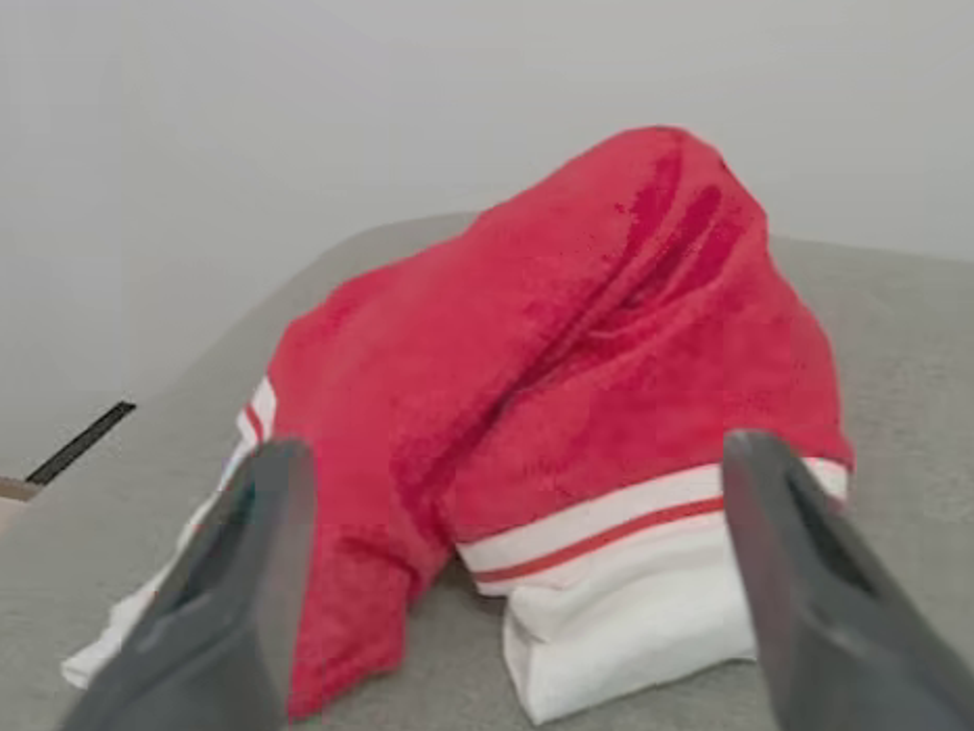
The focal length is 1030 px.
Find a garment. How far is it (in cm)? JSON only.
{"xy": [517, 379], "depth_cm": 27.2}
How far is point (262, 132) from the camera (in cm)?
75.6
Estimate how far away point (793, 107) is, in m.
0.611
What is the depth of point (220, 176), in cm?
79.3
